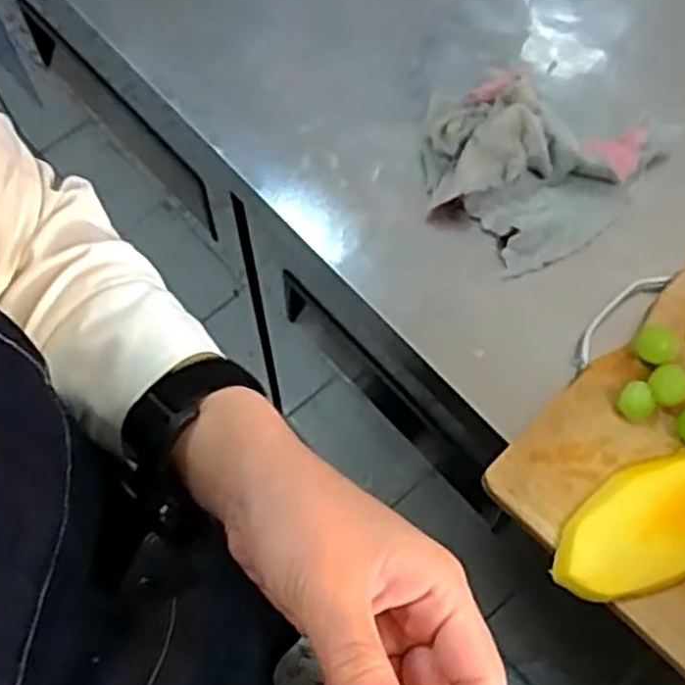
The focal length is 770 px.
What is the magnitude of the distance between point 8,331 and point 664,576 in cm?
41.9

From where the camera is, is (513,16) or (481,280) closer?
(481,280)

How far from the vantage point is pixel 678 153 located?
2.319ft

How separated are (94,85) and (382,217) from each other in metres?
0.402

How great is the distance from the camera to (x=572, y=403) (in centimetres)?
56.0

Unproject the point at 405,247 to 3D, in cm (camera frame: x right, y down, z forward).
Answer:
(5.1, -7.2, 63.5)

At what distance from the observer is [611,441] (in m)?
0.541

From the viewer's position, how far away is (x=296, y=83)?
718mm

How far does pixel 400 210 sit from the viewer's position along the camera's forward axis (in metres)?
0.648

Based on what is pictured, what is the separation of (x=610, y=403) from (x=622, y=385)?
0.053 feet

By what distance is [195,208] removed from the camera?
2.825 feet

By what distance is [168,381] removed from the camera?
1.025 feet

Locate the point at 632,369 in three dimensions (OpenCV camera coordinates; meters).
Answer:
(0.216, 0.022, 0.568)

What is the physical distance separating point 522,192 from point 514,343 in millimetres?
133

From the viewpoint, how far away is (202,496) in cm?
29.8

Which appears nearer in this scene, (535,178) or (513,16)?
(535,178)

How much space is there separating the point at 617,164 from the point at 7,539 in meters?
0.554

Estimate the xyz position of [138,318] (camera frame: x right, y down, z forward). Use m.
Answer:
(-0.086, -0.009, 0.333)

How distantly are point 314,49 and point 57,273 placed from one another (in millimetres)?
467

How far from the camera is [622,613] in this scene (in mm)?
491
